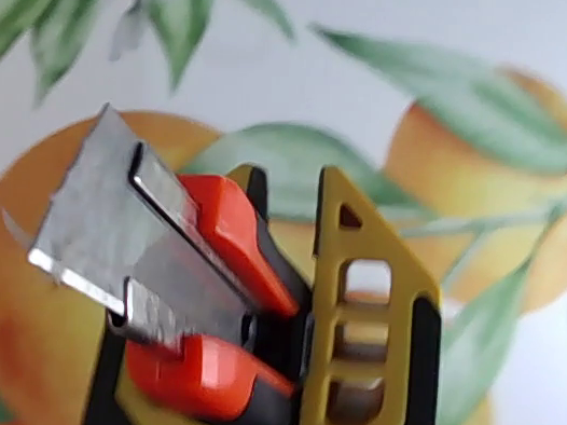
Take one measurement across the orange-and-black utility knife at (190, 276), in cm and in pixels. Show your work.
Physical size ≈ 2.9 cm
Endpoints: (131, 377), (243, 187)
Size in the image = √((243 − 131)² + (377 − 187)²) = 221 px
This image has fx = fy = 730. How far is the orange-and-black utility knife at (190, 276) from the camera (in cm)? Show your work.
Distance = focal length × physical size / size in the image = 730 × 2.9 / 221 = 9.6 cm
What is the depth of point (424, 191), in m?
0.570
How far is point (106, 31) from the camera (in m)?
0.590
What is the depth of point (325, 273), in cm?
13.9
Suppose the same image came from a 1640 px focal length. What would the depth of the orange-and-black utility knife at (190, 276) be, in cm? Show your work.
Distance = focal length × physical size / size in the image = 1640 × 2.9 / 221 = 21.5 cm
